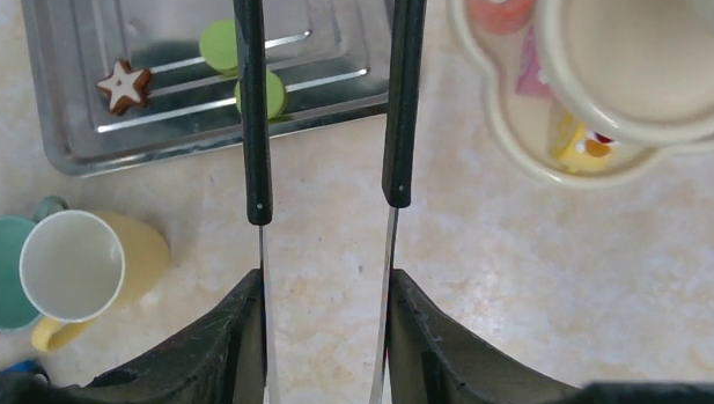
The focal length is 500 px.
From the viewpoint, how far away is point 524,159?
41.9cm

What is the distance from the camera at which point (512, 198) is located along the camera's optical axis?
43.5 centimetres

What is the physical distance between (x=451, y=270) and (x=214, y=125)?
0.248 metres

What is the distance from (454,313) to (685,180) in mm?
225

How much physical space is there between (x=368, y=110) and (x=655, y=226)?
0.262 meters

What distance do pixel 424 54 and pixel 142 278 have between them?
0.988 feet

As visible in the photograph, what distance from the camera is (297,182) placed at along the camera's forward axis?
447 mm

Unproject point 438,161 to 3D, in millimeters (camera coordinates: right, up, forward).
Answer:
(70, 35, 440)

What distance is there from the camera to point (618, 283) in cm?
42.6

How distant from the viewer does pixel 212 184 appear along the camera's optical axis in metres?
0.452

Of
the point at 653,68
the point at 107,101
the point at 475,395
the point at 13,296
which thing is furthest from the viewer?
the point at 107,101

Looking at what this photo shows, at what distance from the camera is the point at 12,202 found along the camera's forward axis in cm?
46.3

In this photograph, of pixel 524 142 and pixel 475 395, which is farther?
pixel 524 142

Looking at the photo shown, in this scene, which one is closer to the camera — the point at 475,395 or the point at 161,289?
the point at 475,395

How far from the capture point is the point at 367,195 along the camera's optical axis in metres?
0.443

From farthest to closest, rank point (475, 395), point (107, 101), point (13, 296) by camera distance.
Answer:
point (107, 101), point (13, 296), point (475, 395)

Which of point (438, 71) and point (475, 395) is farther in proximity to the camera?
point (438, 71)

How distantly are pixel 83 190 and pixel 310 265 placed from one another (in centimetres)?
22.5

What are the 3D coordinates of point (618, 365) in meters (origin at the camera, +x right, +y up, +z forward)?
(0.220, -0.138, 0.423)

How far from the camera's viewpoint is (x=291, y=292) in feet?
1.454

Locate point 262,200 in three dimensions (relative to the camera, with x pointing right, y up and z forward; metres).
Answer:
(-0.025, 0.000, 0.132)

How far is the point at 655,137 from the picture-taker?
29.7cm

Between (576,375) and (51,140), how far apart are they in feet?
1.681
